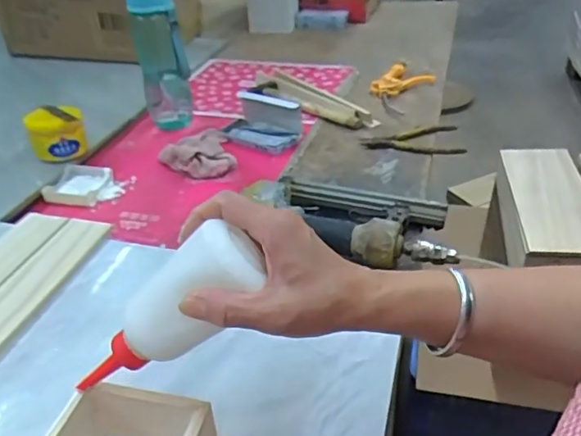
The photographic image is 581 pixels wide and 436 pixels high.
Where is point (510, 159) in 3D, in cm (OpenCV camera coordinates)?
(35.1, -9.3, 85.4)

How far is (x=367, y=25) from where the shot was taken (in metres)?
1.45

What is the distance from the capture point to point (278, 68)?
3.653ft

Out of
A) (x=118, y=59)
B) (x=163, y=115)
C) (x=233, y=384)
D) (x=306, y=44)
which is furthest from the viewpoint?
(x=306, y=44)

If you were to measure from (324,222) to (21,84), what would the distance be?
2.820 feet

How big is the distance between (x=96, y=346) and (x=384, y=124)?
0.58 m

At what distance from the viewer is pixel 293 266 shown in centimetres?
34.1

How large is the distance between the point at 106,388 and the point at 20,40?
1072mm

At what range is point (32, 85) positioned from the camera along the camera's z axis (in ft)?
3.67

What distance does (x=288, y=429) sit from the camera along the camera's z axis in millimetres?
420

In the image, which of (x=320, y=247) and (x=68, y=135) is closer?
(x=320, y=247)

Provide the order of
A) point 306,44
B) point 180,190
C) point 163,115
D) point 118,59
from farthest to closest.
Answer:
point 306,44, point 118,59, point 163,115, point 180,190

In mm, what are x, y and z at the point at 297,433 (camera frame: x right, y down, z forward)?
(5, 168, 417)

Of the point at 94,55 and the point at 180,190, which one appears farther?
the point at 94,55

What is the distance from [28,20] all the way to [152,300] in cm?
105.7

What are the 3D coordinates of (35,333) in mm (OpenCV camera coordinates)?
(-242, 110, 508)

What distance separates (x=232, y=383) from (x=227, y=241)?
6.48 inches

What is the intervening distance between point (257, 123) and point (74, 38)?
557 millimetres

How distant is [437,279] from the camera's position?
36.6 cm

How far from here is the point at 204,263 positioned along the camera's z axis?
1.113 ft

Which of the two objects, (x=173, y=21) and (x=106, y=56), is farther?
(x=106, y=56)

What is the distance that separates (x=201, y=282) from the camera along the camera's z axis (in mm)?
337

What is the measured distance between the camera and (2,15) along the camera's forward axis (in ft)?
3.92
